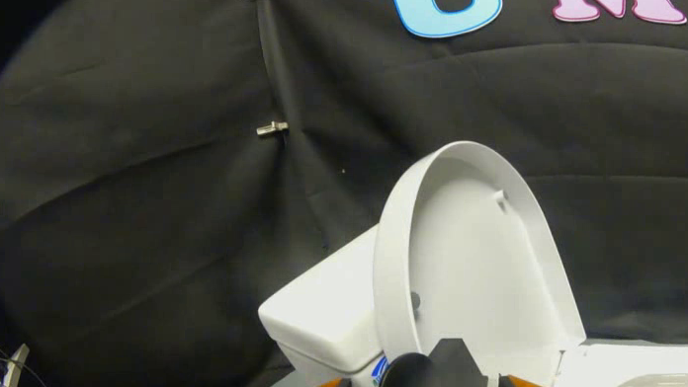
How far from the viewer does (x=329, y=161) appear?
1080mm

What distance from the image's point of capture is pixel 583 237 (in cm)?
65.2

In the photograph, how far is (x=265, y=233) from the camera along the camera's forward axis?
1.088 m

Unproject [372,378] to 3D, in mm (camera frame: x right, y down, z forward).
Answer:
(12, 140, 182)

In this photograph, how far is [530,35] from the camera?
601 millimetres

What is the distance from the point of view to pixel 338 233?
114.2 centimetres

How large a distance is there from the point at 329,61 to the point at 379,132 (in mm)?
324

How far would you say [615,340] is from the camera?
2.078 feet

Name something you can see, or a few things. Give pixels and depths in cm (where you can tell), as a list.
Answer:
- small metal clip (271,128): 111.2 cm
- white tank (322,309): 20.9 cm
- dark bracket (426,385)
- toilet lid (467,254)
- black cloth wall (160,208): 89.4 cm

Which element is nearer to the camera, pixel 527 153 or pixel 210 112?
pixel 527 153

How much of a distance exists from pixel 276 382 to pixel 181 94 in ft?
3.931

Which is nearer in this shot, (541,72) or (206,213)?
(541,72)

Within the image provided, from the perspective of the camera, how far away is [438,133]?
0.827 meters

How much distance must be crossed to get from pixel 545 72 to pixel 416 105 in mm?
347

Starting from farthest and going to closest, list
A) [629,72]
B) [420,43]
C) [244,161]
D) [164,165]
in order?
[244,161] → [164,165] → [420,43] → [629,72]

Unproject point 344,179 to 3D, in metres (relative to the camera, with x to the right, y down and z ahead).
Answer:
(0.000, -0.054, 1.067)

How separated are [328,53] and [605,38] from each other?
2.561 feet

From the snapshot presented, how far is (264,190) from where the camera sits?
109.8cm
